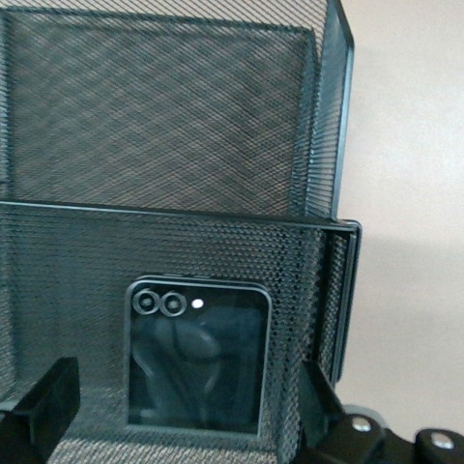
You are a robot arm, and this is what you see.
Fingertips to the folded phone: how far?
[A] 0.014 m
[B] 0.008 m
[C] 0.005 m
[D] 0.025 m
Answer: [D] 0.025 m
